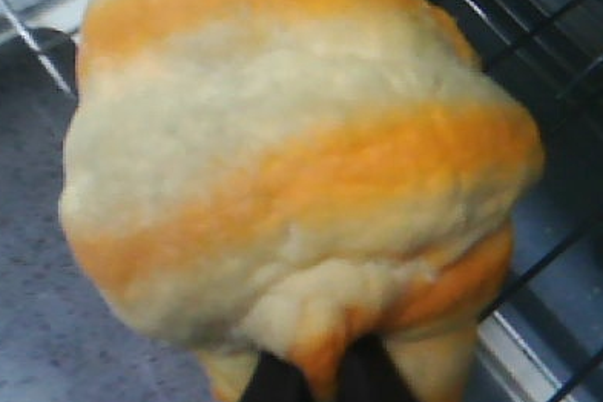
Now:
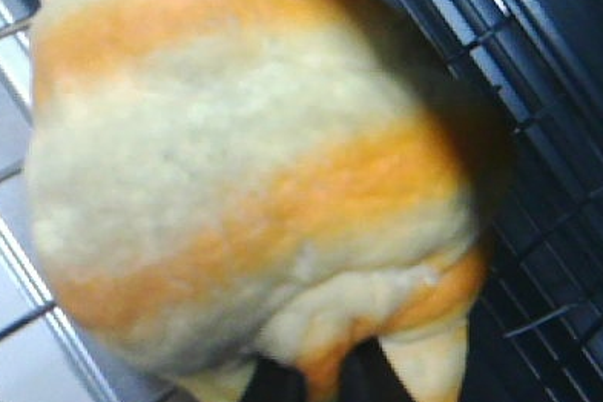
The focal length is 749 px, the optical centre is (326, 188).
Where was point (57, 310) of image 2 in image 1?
hidden
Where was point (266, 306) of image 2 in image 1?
moved
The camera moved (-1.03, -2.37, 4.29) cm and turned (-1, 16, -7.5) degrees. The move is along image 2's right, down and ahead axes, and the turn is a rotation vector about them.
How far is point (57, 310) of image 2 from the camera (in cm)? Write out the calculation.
In image 1: hidden, so can't triangulate
Depth ~ 15.5 cm
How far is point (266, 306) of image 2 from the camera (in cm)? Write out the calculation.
In image 1: it moved, so can't triangulate
Depth ~ 9.9 cm
